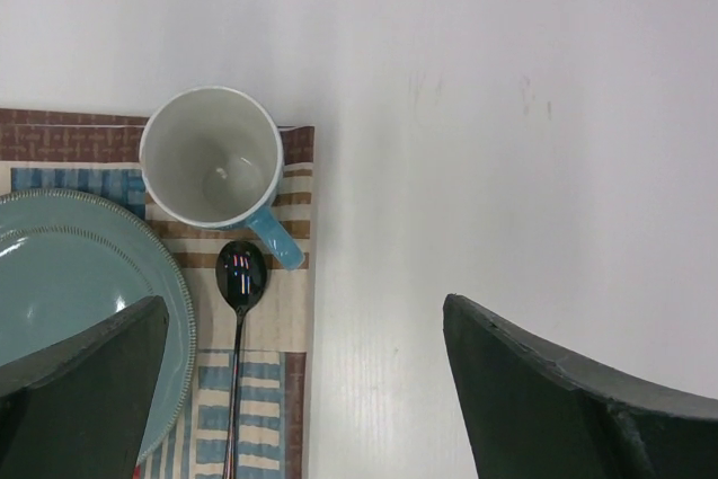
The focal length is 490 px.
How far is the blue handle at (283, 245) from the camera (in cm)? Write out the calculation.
Physical span: about 4.2 cm
Edges: (254, 212), (300, 265)
Span in pixels = sqrt((300 - 254)^2 + (265 - 212)^2) = 70 px
Distance from the camera = focal length * physical span / span in pixels = 490 * 4.2 / 70 = 29.4 cm
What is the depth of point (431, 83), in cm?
39.0
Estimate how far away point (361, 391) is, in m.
0.373
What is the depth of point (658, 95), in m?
0.395
